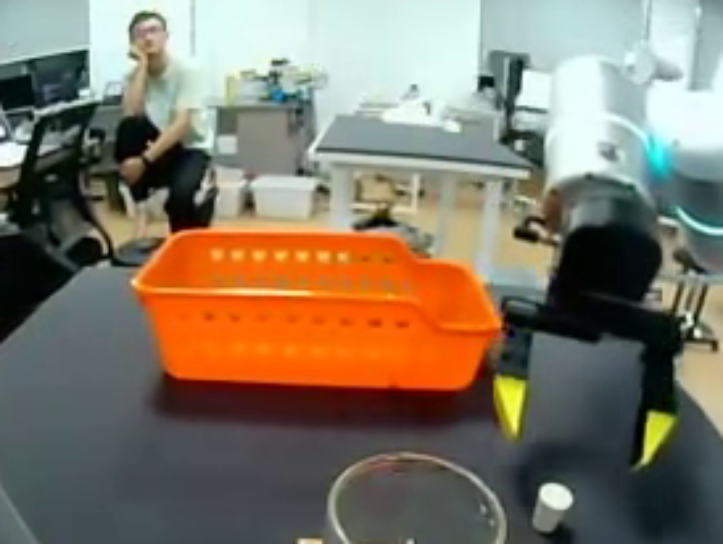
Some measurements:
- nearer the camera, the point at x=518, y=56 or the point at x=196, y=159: The point at x=196, y=159
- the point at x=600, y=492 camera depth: 1.2 ft
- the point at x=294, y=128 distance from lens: 12.4 ft
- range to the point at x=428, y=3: 15.8 ft
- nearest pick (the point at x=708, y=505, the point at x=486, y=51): The point at x=708, y=505
